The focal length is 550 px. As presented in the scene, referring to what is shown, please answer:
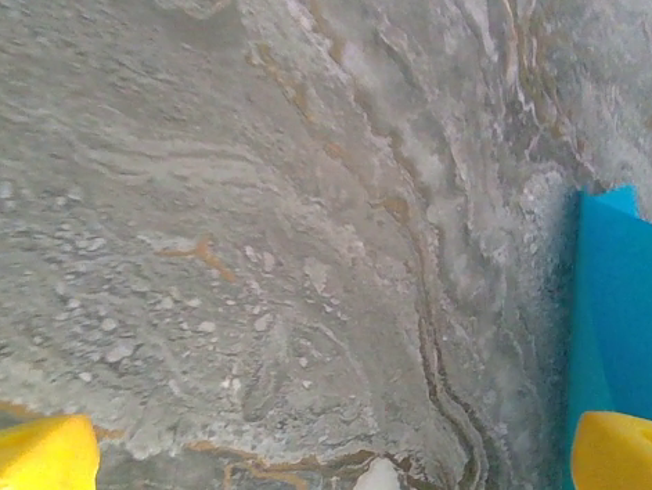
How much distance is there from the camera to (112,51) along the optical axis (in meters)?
0.126

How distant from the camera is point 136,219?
0.434ft

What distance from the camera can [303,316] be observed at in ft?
0.518

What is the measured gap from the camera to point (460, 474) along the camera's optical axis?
19.6 centimetres

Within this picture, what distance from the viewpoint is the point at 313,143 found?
15.4 cm

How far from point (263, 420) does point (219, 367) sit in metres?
0.022

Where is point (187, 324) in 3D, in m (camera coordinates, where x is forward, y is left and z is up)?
(0.141, 0.036, -0.021)

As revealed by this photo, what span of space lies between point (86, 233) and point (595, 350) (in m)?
0.187

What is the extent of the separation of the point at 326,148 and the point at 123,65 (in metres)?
0.058

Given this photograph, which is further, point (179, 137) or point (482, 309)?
point (482, 309)

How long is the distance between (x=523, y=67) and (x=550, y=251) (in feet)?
0.229

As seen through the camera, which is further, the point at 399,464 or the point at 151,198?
the point at 399,464

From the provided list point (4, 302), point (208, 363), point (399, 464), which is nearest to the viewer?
point (4, 302)

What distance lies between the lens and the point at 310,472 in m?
0.164

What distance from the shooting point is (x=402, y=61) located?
0.167m

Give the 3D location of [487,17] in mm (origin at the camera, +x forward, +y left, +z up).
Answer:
(182, -55, 77)

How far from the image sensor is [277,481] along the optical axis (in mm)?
159

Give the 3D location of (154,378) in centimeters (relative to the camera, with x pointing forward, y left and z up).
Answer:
(13.8, 4.4, -3.4)

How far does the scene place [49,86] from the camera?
0.120 meters

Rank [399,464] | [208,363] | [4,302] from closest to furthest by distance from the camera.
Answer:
[4,302] → [208,363] → [399,464]

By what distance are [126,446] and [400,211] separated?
10.2cm

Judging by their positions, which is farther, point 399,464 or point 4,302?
point 399,464

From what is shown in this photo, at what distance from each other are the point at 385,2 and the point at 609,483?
0.137m
